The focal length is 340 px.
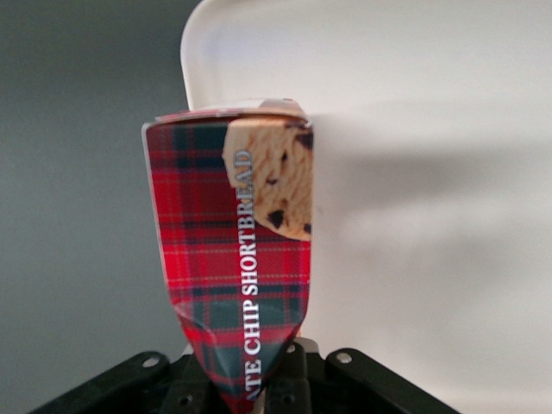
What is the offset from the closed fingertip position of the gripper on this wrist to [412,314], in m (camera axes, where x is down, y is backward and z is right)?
(0.013, -0.049, 0.098)

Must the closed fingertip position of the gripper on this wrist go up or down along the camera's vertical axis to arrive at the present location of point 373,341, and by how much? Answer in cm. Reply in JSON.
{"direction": "down", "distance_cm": 3.4}

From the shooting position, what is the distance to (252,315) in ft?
0.29

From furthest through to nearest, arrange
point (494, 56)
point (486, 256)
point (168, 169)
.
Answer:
point (486, 256)
point (494, 56)
point (168, 169)

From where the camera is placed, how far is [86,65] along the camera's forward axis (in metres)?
0.20

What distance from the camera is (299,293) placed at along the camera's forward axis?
0.09 metres

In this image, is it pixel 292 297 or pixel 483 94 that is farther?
pixel 483 94

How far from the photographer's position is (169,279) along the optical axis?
8.7cm

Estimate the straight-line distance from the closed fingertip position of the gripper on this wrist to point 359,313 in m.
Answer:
0.09

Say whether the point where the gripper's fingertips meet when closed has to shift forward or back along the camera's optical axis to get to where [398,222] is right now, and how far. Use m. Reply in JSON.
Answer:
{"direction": "forward", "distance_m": 0.035}

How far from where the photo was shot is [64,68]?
0.677ft

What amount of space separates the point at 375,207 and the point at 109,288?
19.6 centimetres

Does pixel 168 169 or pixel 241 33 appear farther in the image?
pixel 241 33

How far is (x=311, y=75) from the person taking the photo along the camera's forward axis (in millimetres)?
186

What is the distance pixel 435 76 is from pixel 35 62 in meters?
0.24

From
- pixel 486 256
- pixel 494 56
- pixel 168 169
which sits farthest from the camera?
pixel 486 256

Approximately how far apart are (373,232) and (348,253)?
0.77 inches

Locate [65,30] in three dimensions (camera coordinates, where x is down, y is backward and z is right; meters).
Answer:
(-0.109, -0.201, -0.129)

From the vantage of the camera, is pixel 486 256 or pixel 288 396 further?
pixel 486 256

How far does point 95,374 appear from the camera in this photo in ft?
0.86

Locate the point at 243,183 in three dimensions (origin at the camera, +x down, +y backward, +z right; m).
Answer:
(-0.007, -0.080, -0.008)

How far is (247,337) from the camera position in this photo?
0.09m

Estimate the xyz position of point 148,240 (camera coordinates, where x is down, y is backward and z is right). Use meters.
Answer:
(0.020, -0.229, -0.089)

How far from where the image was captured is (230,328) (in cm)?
8.8

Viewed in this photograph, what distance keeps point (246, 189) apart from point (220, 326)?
0.122ft

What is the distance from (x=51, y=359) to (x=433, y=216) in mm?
306

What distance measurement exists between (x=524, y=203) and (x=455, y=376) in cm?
11.9
